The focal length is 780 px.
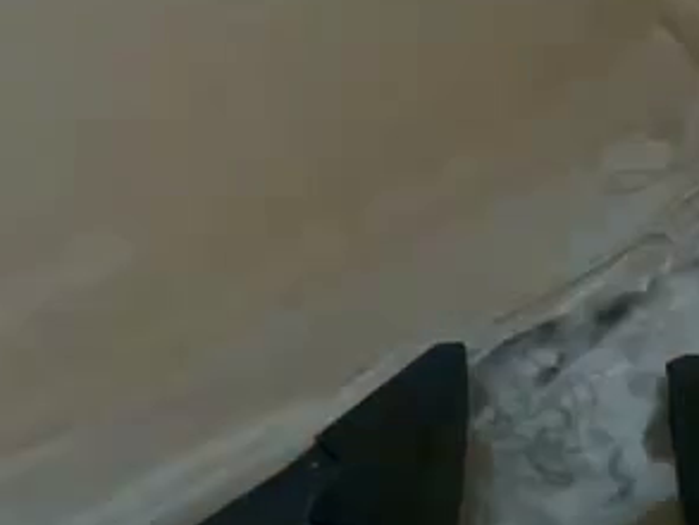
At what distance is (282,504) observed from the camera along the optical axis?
0.216 ft

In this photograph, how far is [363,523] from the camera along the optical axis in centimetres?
6.3

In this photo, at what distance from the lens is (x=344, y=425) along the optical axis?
0.266 feet

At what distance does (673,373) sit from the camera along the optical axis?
97mm
